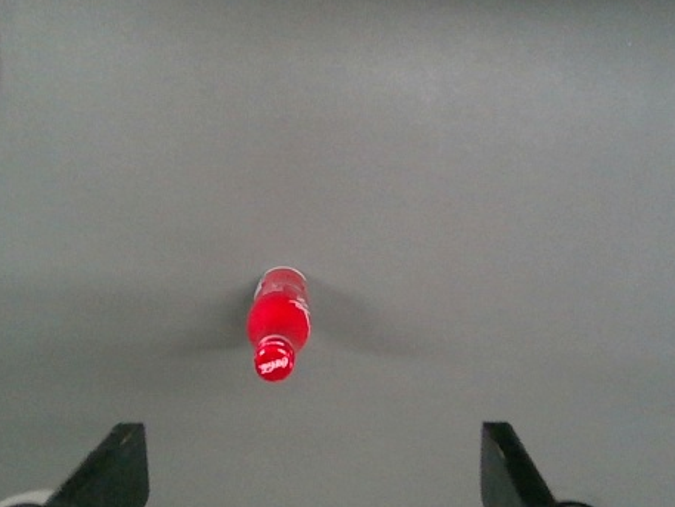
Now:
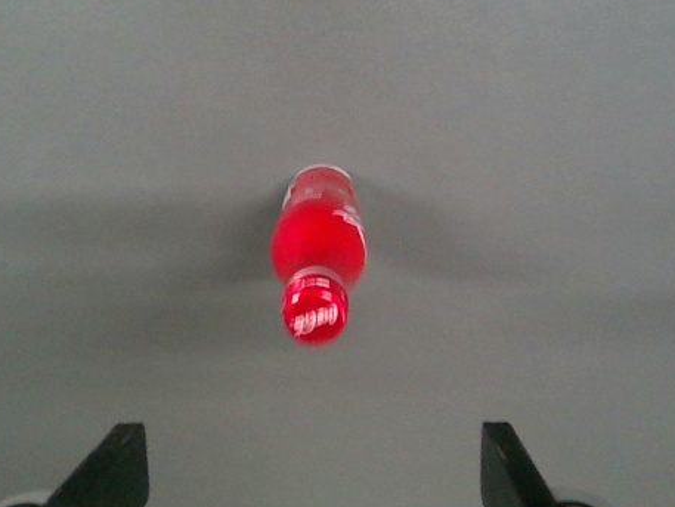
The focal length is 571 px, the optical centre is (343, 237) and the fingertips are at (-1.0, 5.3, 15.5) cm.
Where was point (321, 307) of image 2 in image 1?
[277, 359]
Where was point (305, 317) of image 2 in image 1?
[267, 363]
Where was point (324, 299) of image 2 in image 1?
[280, 352]
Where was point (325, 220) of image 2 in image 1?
[284, 305]
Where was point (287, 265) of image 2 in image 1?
[257, 332]
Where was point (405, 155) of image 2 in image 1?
[343, 264]
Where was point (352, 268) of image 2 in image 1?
[299, 338]
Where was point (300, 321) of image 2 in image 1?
[265, 365]
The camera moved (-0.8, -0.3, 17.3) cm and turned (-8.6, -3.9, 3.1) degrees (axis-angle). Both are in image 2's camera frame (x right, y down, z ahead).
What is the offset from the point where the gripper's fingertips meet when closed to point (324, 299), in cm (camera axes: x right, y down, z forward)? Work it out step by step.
Same point in image 1: (280, 352)
Lens distortion: small
With the camera's turn undone = (280, 352) rotated by (8.6, 3.9, -3.1) degrees = (324, 267)
Shift in y = 267 - 299 = -32 px
Pixels from centre = 267 - 237 = 30 px
Depth = (focal length · move down - pixels from centre · move ahead) / shift = (571 · (-0.3) - 30 · 17.3) / (-32) = (-171.3 - 519) / (-32) = -690.3 / (-32) = 21.6 cm
Right of the camera = (x - centre x) · depth / focal length = (324 - 343) · 21.6 / 571 = -0.7 cm
Down from the camera = (y - centre y) · depth / focal length = (299 - 237) · 21.6 / 571 = 2.3 cm
Offset = (right, down, depth) - fingertips = (-0.7, 2.3, 21.6) - (-1.0, 5.3, 15.5) = (0.3, -3.0, 6.1) cm
Between the fingers? no
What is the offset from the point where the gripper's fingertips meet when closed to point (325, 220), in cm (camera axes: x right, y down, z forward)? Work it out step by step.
Same point in image 1: (284, 305)
Lens distortion: small
With the camera's turn undone = (284, 305) rotated by (8.6, 3.9, -3.1) degrees = (325, 221)
Shift in y = 221 - 220 = 1 px, too small to triangulate
Depth by eye ≈ 26.5 cm
Right of the camera = (x - centre x) · depth / focal length = (325 - 343) · 26.5 / 571 = -0.8 cm
Down from the camera = (y - centre y) · depth / focal length = (220 - 237) · 26.5 / 571 = -0.8 cm
Offset = (right, down, depth) - fingertips = (-0.8, -0.8, 26.5) - (-1.0, 5.3, 15.5) = (0.2, -6.1, 11.0) cm
Between the fingers? no
